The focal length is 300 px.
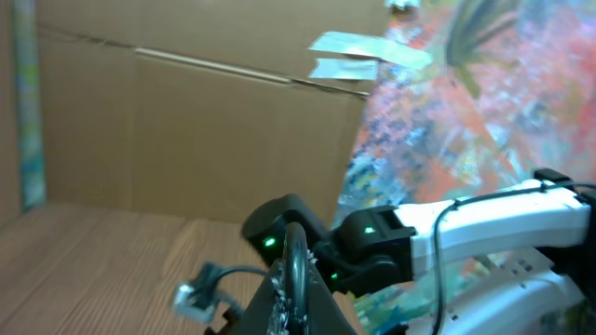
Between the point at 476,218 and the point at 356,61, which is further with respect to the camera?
the point at 356,61

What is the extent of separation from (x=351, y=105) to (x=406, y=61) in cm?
19.1

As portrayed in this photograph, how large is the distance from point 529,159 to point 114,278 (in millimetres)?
1228

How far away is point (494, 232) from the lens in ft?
1.027

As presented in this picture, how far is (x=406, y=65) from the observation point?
82.7 cm

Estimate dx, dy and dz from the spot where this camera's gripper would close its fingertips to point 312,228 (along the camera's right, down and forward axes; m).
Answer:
(0.015, 0.028, 0.212)

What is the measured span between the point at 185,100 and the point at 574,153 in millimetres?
1240

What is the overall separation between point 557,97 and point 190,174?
3.699 feet

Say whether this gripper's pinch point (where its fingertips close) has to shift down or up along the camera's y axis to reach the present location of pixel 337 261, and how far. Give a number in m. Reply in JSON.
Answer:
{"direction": "down", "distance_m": 0.059}

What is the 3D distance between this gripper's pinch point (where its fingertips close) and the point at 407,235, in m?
0.231

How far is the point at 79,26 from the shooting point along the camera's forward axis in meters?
0.681

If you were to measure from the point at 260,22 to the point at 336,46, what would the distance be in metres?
0.199

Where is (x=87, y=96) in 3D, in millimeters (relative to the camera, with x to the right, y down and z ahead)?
(-516, -175, 730)

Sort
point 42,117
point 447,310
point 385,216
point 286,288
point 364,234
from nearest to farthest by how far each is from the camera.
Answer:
point 286,288 < point 364,234 < point 385,216 < point 447,310 < point 42,117

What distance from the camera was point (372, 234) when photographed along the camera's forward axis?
0.304 meters

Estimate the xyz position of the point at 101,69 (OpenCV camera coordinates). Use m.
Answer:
(-0.471, -0.235, 0.714)

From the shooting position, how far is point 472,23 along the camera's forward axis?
81.4 cm

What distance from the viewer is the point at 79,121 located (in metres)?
0.747

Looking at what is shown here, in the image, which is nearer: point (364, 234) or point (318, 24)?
point (364, 234)

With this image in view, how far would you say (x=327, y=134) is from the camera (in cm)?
85.1

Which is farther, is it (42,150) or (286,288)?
(42,150)

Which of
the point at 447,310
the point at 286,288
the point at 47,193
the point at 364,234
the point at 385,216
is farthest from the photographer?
the point at 47,193

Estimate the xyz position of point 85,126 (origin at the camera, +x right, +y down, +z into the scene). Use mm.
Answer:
(-536, -105, 753)

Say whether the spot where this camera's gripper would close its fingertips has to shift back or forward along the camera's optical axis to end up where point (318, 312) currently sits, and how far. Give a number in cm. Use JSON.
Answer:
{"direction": "back", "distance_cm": 3.4}

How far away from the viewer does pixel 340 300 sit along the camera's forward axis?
0.695 metres

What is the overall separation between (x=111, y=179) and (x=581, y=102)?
1.422 metres

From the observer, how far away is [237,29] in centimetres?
72.7
